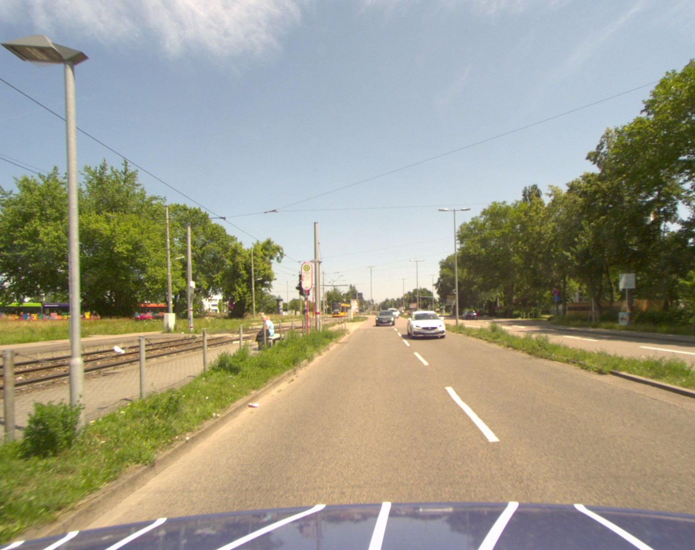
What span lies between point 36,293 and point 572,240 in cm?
6005

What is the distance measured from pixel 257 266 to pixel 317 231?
34.9 meters

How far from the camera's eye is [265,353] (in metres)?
11.4

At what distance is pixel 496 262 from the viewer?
58.8 meters

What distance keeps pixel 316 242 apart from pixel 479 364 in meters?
17.3

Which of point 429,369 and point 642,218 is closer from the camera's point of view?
point 429,369

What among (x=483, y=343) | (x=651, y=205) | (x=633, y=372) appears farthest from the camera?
(x=651, y=205)

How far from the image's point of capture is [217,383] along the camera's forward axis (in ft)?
24.3

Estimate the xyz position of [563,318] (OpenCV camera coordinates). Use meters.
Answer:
(19.98, 3.94, 32.29)

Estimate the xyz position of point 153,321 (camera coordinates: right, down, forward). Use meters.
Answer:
(-14.41, 3.63, 29.87)

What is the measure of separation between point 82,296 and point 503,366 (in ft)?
197

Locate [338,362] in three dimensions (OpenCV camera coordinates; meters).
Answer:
(-0.26, 2.90, 12.30)

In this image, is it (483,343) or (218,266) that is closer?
(483,343)

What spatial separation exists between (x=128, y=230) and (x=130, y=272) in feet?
16.1

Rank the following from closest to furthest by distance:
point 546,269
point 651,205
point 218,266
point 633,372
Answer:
point 633,372, point 651,205, point 546,269, point 218,266

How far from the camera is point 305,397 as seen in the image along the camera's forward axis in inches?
290

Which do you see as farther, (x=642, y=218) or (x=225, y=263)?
(x=225, y=263)

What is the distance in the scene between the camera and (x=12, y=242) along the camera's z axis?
1937 inches

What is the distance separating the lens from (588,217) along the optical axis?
31392 millimetres

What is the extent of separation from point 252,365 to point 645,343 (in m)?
15.6

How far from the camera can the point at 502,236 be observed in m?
55.6

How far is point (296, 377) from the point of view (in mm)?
9568

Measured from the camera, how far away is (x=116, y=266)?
157 ft
